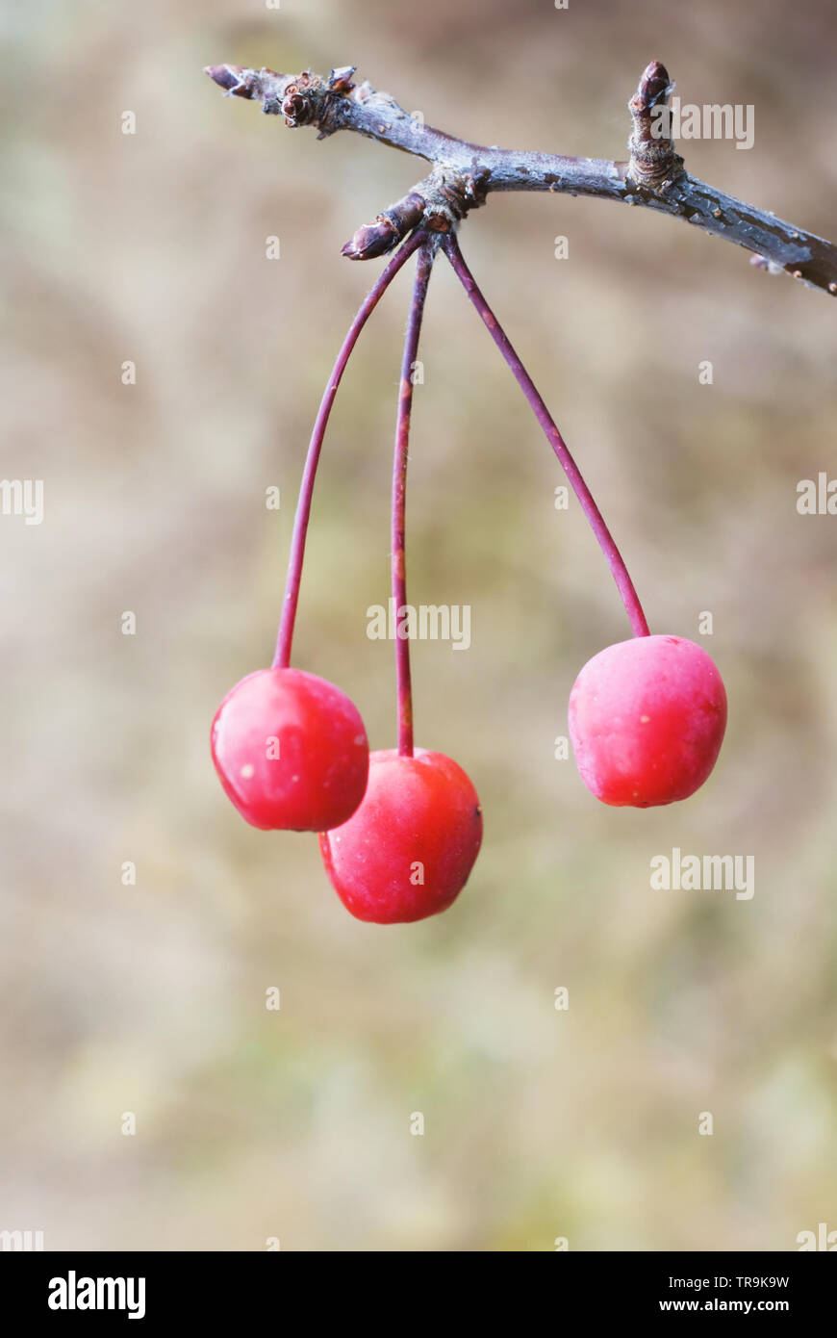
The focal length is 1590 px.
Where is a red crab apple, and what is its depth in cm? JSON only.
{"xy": [405, 839], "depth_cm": 11.1}
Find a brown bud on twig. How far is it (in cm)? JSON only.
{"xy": [652, 131], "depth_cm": 10.7}
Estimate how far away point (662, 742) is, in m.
0.106
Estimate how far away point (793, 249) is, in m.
0.117
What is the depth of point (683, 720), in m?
0.107
